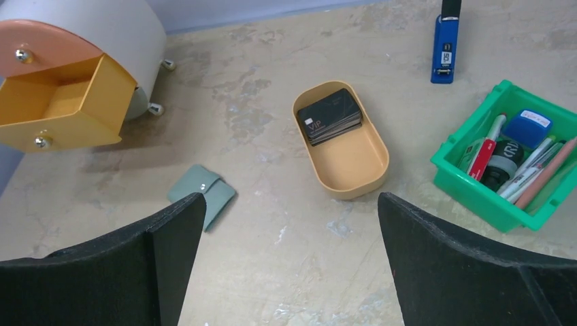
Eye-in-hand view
Of the point at 492,137 and the point at 461,31, the lower depth value goes to the point at 492,137.
Checking the point at 536,222 against the point at 128,32, the one with less depth is the point at 536,222.
The range from the camera to the point at 501,34 is 47.1 centimetres.
The depth of the point at 524,191 is 35.0 centimetres.
The vector from the point at 524,191 to the point at 492,137 has a length of 7.7 centimetres.
